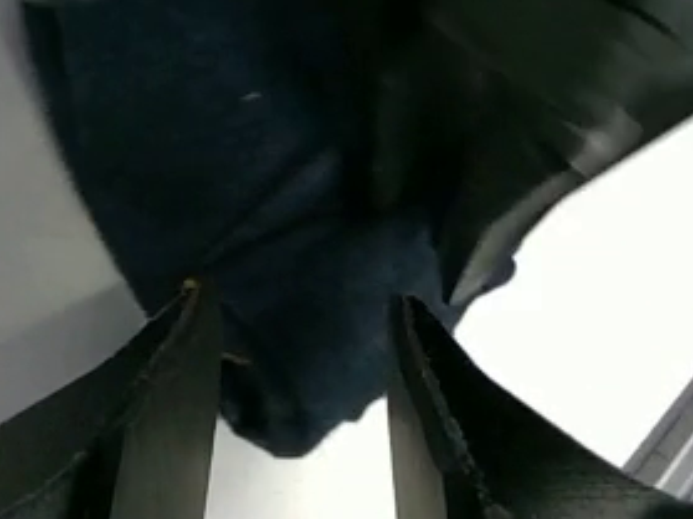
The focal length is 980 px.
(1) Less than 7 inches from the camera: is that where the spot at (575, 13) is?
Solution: yep
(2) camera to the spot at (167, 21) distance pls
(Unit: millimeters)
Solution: Somewhere near 175 millimeters.
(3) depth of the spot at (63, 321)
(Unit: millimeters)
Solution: 173 millimeters, roughly.
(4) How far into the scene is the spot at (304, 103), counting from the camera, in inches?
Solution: 7.5 inches, roughly.
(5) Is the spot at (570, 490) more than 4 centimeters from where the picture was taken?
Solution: yep
